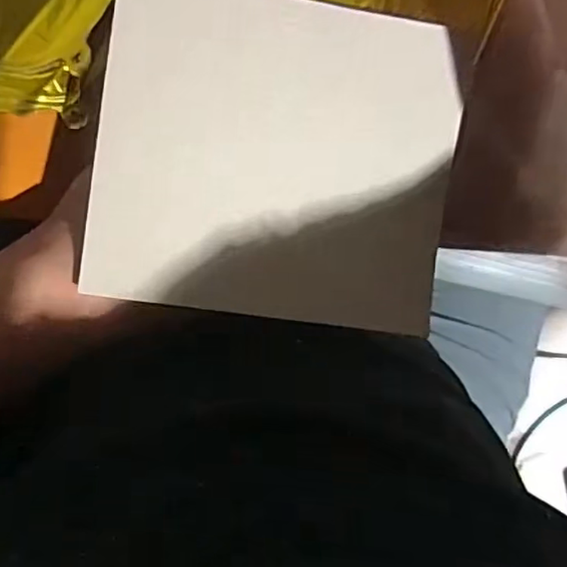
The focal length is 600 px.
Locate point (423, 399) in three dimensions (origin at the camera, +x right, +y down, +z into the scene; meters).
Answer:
(0.071, 0.062, 0.353)

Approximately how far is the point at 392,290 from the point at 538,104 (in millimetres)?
137

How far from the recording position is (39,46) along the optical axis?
30.0 cm

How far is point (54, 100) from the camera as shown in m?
0.309

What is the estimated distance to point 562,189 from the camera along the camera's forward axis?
1.286ft

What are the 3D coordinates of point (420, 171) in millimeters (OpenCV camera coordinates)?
(68, -61, 349)

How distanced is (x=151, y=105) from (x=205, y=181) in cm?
4.7

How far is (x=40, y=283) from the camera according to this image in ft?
0.907

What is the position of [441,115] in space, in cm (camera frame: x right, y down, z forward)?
(8.0, -9.1, 35.2)

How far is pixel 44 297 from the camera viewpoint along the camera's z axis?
273 mm

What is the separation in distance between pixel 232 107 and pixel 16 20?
123 millimetres

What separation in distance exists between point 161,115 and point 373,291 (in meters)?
0.147

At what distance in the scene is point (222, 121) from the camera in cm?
31.2

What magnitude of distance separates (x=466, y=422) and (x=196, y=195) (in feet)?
0.613

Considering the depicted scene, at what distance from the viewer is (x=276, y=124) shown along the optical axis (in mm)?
321

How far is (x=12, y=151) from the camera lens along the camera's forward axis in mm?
311

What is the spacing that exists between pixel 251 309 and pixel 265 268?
0.075 feet

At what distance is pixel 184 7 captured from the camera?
30.2 cm
